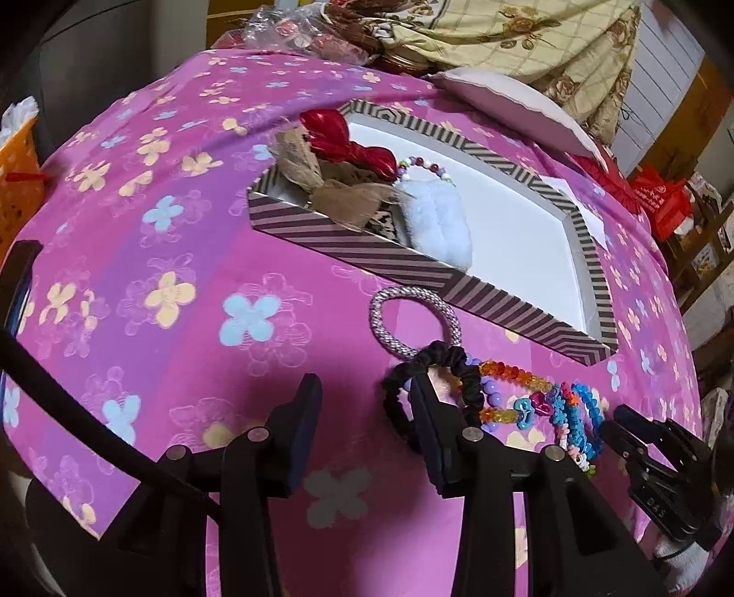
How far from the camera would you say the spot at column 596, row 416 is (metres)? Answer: About 0.177 m.
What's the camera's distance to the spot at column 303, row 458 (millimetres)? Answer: Its depth is about 77 mm.
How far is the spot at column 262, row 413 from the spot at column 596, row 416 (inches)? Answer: roughly 10.6 in
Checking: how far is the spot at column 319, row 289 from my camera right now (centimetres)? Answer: That's 18.4 cm.
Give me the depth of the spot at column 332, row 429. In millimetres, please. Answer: Somewhere near 143 mm.
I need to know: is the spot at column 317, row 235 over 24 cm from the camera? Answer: No.
